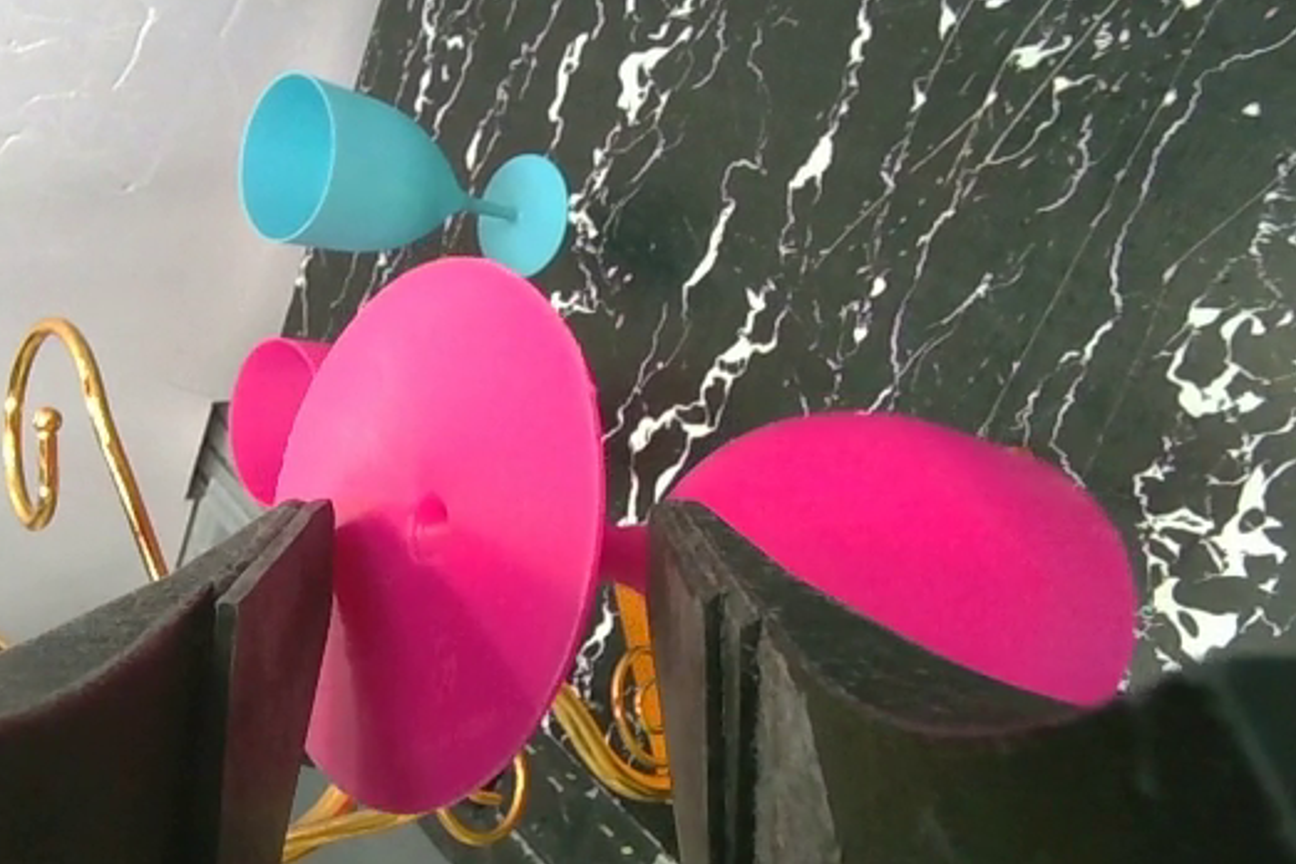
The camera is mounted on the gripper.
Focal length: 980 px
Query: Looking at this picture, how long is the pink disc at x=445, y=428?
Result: 7.2 cm
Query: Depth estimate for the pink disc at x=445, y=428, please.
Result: 13.7 cm
